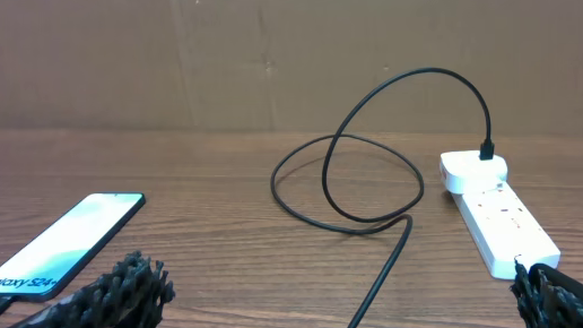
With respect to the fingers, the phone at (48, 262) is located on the left.
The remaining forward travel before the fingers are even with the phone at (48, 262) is 198 millimeters.
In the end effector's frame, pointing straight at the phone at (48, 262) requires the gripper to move down.
